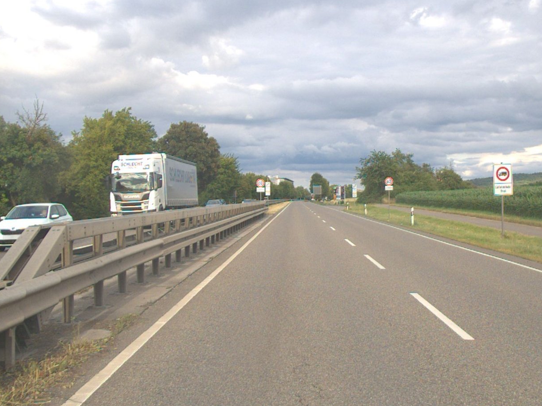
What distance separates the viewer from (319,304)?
10.2m

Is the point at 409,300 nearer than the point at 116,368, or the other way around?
the point at 116,368

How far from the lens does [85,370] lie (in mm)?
6386

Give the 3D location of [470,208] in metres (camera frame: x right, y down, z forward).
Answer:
(17.13, 0.44, 60.63)

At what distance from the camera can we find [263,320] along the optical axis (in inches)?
348

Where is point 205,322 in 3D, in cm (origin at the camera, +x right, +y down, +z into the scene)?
(-77, 136, 869)

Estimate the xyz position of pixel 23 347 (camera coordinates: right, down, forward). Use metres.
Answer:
(-2.28, 1.28, 6.84)

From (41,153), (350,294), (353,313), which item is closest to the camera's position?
(353,313)

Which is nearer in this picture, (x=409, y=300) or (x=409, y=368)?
(x=409, y=368)

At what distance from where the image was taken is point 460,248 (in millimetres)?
21746

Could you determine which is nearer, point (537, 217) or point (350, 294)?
point (350, 294)

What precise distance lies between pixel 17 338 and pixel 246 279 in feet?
23.4

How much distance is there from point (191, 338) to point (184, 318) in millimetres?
1177

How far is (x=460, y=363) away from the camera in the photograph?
21.6 feet

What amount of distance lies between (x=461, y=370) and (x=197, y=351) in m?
2.56

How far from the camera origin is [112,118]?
237 feet

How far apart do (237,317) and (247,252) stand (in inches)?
424

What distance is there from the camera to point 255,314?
9298 millimetres

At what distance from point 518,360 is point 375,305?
356 centimetres

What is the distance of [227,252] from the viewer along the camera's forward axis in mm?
19656

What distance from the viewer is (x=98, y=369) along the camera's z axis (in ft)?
21.1

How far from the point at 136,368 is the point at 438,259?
484 inches

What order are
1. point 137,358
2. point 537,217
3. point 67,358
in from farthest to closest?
point 537,217, point 137,358, point 67,358
